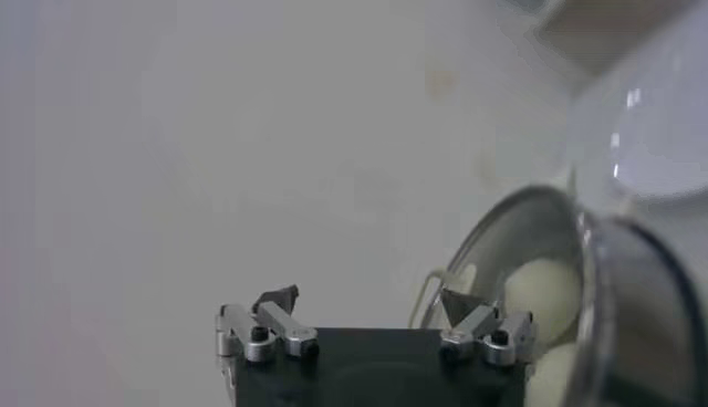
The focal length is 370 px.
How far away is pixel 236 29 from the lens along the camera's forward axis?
78.1 cm

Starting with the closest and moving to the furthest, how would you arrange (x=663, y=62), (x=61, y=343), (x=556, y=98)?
1. (x=61, y=343)
2. (x=663, y=62)
3. (x=556, y=98)

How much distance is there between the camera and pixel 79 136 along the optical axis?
693mm

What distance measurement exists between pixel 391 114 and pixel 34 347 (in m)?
0.761

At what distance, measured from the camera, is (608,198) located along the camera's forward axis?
0.595 metres

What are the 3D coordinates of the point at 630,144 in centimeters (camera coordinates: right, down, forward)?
(46.1, -10.2, 60.5)

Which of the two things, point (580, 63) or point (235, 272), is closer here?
point (235, 272)

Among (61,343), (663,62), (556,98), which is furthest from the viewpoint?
(556,98)

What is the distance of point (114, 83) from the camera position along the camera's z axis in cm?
72.0

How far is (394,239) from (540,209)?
0.360 m

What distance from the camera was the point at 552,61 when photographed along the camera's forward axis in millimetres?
858

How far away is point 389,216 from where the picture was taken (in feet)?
2.333

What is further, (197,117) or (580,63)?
(580,63)

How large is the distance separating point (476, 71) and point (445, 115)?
0.471ft

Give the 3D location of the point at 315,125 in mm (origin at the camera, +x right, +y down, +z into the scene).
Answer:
(-82, -162, 745)

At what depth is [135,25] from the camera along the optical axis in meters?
0.752

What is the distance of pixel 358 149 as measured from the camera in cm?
73.4

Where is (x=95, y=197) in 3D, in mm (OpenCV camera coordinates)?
(-485, -14, 672)

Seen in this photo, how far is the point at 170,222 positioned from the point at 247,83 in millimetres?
319

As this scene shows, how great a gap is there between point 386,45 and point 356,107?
0.566 ft

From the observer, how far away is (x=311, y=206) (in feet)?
2.329

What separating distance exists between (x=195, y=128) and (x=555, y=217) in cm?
65.2

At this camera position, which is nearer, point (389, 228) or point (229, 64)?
point (389, 228)
